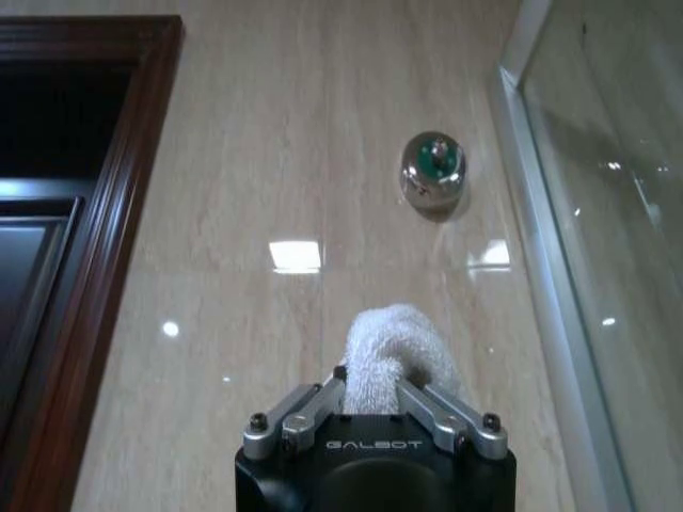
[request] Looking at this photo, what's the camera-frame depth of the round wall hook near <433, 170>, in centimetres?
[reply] Around 46.5 cm.
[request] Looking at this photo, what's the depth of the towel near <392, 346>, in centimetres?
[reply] Around 17.9 cm.
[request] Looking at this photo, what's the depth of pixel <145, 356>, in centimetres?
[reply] Around 40.8 cm.
